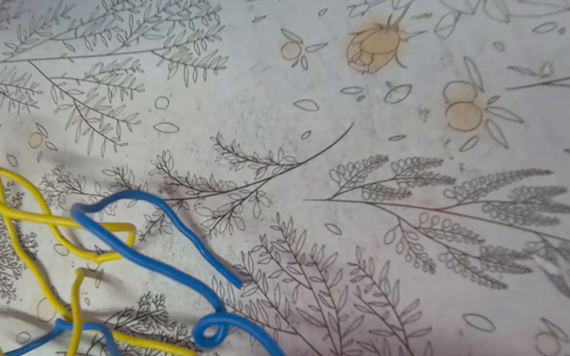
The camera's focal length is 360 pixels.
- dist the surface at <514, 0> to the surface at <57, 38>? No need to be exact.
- Approx. 19 centimetres.
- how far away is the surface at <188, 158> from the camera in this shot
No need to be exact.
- Approx. 14 centimetres.
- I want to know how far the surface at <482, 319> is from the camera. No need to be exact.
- Approx. 11 centimetres.
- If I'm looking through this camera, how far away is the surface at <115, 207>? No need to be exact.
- Approx. 13 centimetres.
